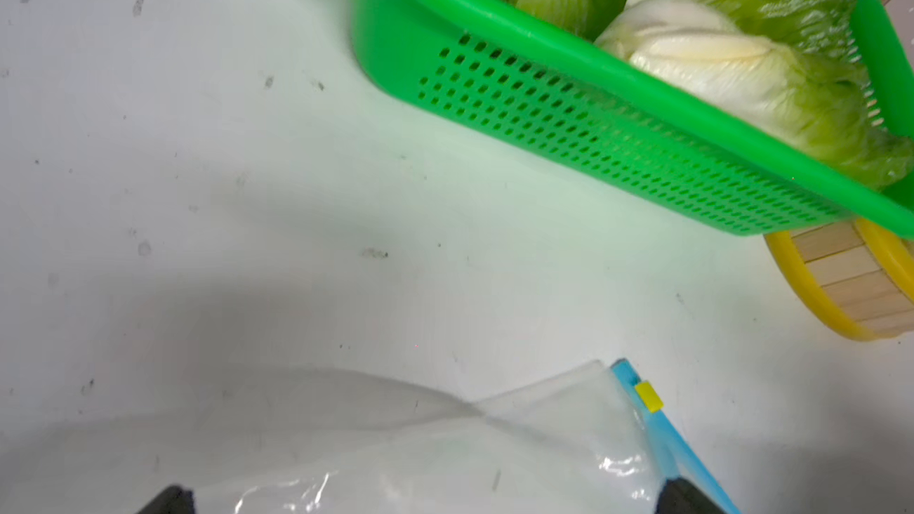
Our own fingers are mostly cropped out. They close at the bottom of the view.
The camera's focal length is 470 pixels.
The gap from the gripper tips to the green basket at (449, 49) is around 0.16 metres.
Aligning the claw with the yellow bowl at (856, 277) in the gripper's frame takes 0.29 metres to the right and 0.08 metres down.
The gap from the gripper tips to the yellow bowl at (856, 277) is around 0.36 metres.
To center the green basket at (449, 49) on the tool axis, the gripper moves 0.01 metres to the right and 0.06 metres up.
